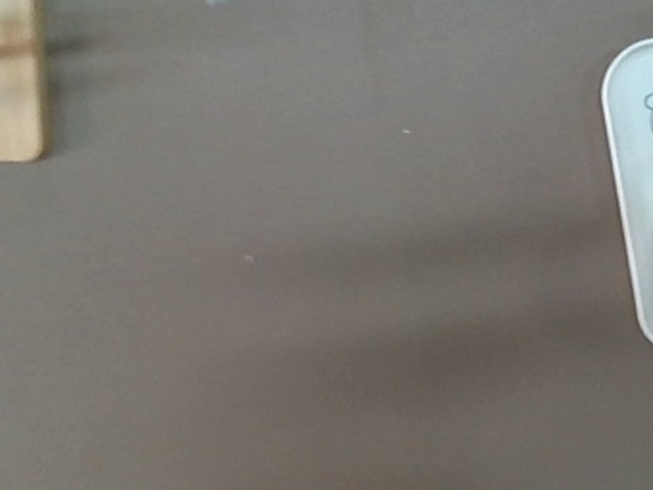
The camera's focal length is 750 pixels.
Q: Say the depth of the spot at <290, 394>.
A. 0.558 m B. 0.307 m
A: A.
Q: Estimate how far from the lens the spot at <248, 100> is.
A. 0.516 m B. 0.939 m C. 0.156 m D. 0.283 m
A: A.
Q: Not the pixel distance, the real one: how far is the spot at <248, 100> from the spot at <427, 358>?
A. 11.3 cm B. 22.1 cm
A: B.
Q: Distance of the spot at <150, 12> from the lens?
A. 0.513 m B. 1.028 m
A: A.
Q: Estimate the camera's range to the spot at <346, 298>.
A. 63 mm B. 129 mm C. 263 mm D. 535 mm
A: D.
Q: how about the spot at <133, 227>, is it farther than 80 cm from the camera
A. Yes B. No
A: B.
